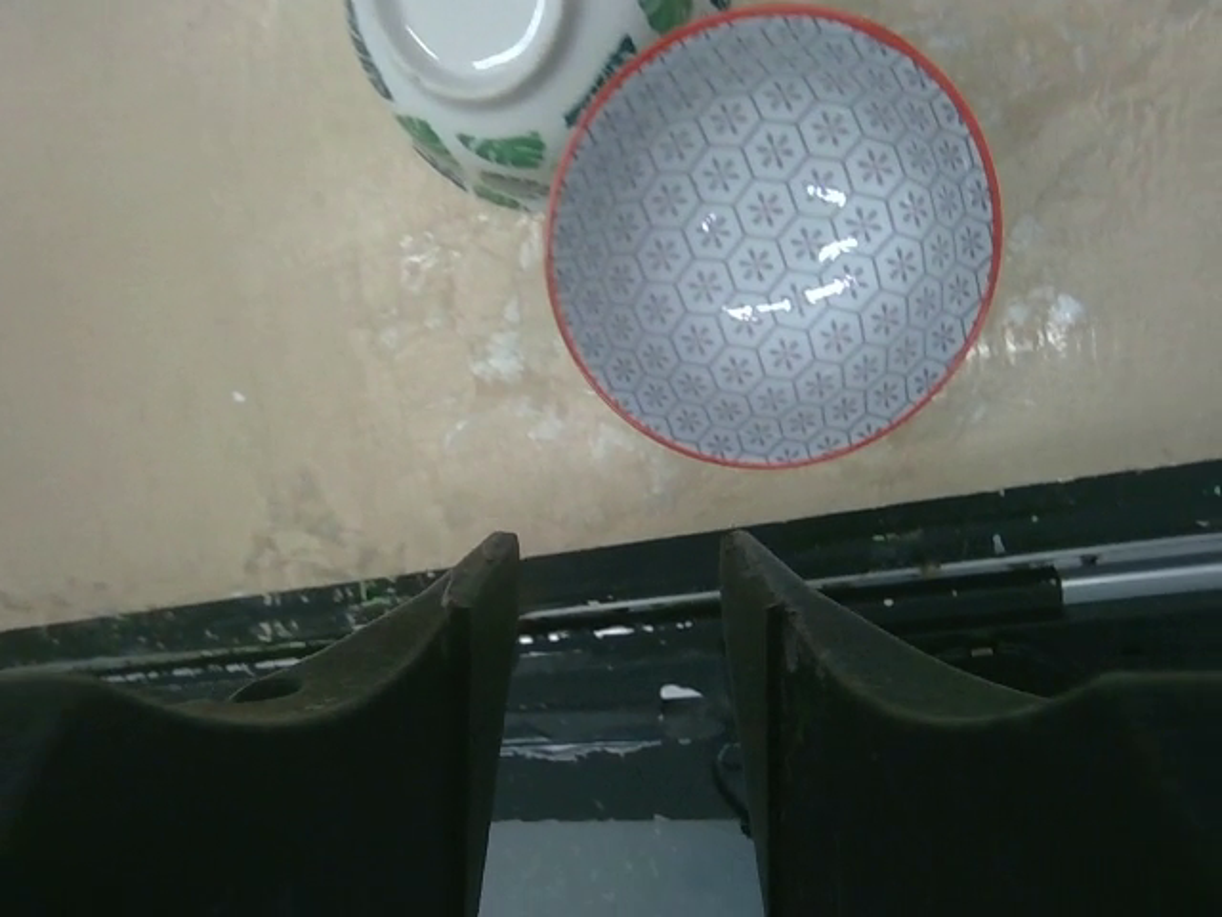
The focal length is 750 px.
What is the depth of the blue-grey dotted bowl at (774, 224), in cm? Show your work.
Actual size ≈ 11.4 cm
Opposite edges: (548, 236), (999, 236)
Size in the image = 999 - 548 = 451 px
Depth = focal length · actual size / size in the image = 750 · 11.4 / 451 = 19.0 cm
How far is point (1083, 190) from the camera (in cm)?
22.1
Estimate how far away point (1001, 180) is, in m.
0.224
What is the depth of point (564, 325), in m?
0.214
